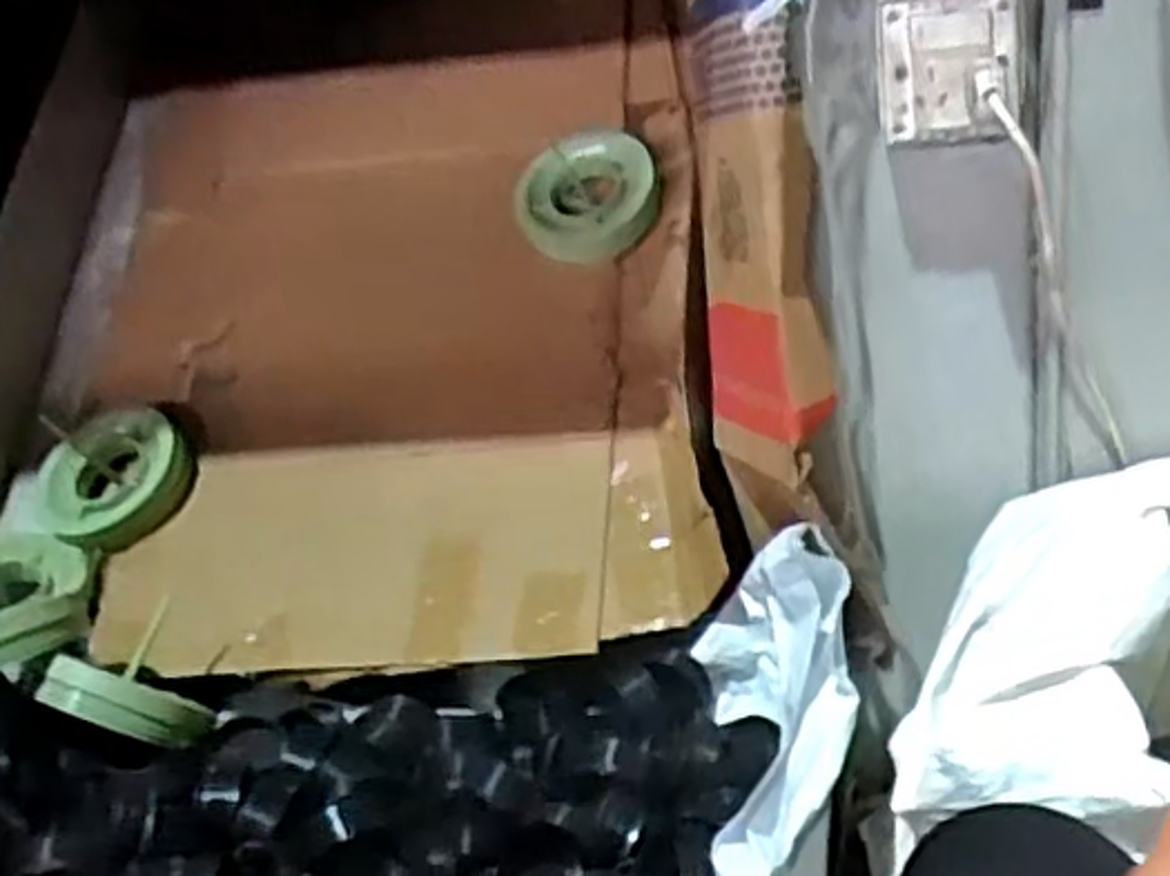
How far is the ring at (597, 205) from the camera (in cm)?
114.8
